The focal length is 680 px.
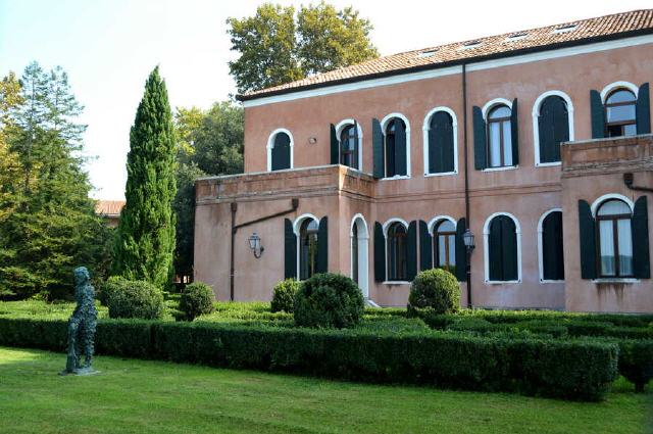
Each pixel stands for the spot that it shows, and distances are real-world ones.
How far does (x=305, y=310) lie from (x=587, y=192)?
10414mm

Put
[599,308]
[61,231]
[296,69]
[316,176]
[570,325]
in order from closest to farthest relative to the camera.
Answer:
1. [570,325]
2. [599,308]
3. [316,176]
4. [61,231]
5. [296,69]

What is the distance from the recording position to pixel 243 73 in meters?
39.4

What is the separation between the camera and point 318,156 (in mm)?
26781

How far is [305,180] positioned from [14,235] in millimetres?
15750

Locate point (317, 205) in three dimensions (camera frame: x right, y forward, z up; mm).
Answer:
(-300, 23406, 388)

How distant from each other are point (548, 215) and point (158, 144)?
15174 millimetres

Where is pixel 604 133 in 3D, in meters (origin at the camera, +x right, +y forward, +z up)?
(8.78, 21.36, 2.64)

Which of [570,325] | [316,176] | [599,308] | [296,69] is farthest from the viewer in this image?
[296,69]

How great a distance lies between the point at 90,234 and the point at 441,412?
27.7m

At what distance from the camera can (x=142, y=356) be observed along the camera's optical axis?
45.0 feet

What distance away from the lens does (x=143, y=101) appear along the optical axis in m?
27.4

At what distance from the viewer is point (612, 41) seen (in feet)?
70.9

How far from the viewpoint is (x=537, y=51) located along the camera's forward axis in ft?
74.9

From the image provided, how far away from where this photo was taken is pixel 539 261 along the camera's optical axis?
22094mm

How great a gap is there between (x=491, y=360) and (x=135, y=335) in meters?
7.45

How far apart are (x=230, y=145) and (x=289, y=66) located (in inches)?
223

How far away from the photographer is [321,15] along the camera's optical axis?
38.7 meters

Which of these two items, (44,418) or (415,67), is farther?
(415,67)

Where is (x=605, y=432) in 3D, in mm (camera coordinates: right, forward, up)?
(2985, 7238, -2303)

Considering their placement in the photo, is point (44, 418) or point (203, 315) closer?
point (44, 418)

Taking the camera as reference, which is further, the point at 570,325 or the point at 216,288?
the point at 216,288

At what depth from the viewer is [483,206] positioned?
2342cm
